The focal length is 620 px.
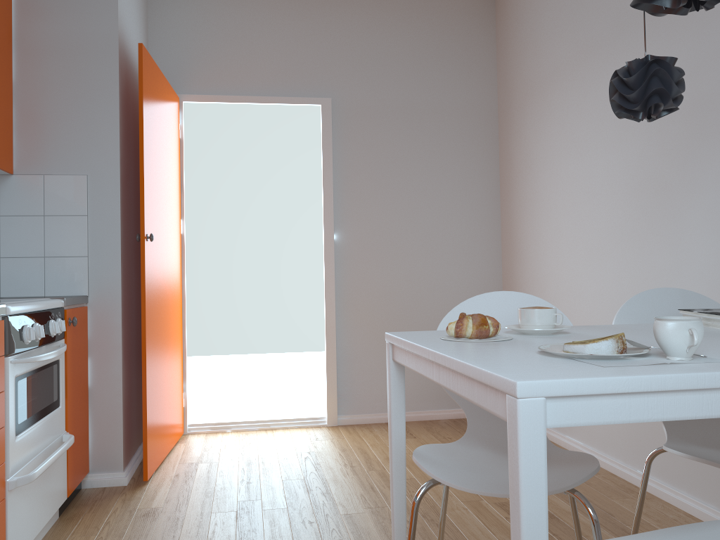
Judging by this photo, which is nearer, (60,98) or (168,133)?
(60,98)

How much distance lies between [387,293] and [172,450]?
1579 millimetres

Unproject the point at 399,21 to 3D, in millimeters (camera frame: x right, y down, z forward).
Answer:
(374, -1567, 4043)

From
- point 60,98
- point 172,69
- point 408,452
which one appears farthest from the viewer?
point 172,69

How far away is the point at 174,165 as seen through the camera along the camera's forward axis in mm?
3586

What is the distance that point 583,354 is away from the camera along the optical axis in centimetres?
106

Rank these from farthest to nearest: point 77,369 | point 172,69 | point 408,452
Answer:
point 172,69, point 408,452, point 77,369

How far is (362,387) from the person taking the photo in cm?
394

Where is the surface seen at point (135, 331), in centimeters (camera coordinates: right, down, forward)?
(-106, 35, 320)

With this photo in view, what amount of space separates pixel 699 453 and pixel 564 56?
90.5 inches

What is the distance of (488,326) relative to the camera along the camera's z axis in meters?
1.43

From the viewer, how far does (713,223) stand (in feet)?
7.37

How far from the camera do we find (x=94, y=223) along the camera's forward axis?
2.85m

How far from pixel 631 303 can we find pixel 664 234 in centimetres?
74

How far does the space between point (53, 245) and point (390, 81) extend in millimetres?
2296

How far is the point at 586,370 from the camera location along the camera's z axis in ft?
3.13

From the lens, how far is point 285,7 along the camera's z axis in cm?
393

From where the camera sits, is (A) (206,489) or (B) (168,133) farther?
(B) (168,133)

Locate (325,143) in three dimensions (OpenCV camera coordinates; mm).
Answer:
(-101, -749, 3916)

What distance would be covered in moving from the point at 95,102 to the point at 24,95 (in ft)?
1.02

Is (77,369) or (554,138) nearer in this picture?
(77,369)

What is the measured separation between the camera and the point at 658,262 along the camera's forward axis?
2550 millimetres

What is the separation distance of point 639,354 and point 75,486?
7.67 ft
